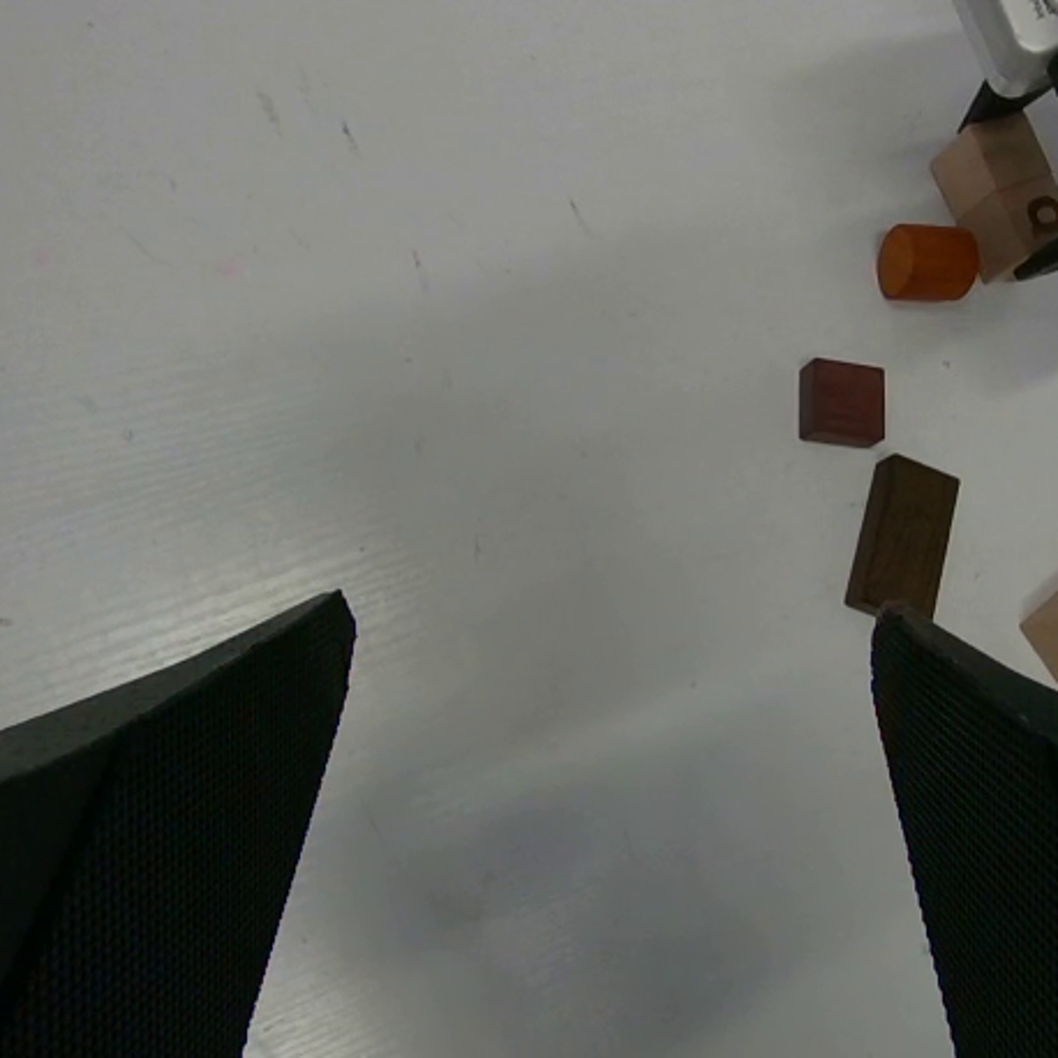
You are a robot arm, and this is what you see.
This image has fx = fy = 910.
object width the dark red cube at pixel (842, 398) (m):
0.032
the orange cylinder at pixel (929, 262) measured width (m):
0.038
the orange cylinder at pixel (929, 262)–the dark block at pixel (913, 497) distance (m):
0.092
